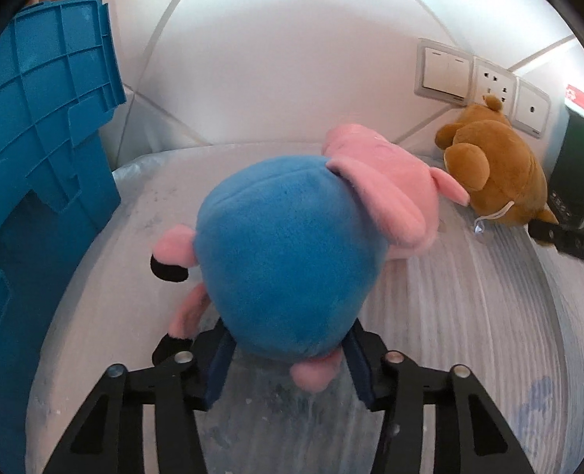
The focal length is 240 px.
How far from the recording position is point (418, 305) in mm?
147

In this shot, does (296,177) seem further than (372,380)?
Yes

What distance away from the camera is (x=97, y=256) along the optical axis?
0.20 meters

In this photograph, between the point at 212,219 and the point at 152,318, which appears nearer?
the point at 212,219

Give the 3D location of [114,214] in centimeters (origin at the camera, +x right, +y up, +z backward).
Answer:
(-23.6, 3.4, -25.6)

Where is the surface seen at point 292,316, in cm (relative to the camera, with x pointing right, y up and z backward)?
(0.0, -2.9, -8.5)

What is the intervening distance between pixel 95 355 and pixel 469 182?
1.074 ft

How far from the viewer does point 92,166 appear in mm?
198

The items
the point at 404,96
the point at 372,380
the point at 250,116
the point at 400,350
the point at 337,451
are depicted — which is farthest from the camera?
the point at 250,116

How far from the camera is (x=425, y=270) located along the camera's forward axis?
0.17 meters

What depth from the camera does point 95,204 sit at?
211 mm

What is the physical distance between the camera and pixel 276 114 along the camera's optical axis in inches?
13.06

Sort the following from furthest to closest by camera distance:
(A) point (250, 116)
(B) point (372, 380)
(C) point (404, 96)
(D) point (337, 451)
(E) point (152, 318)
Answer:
1. (A) point (250, 116)
2. (C) point (404, 96)
3. (E) point (152, 318)
4. (D) point (337, 451)
5. (B) point (372, 380)

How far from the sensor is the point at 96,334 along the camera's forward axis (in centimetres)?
13.7

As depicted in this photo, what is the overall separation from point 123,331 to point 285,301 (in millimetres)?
149

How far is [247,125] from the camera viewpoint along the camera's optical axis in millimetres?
354

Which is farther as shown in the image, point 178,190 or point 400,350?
point 178,190

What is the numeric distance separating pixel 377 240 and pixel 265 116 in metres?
0.32

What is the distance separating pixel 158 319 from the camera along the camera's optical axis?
0.15 metres

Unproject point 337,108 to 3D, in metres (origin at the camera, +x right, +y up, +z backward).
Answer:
(0.066, 0.185, -0.305)

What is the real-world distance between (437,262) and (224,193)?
0.556ft

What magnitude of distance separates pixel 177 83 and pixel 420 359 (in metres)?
0.47

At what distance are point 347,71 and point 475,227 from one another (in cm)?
25.0
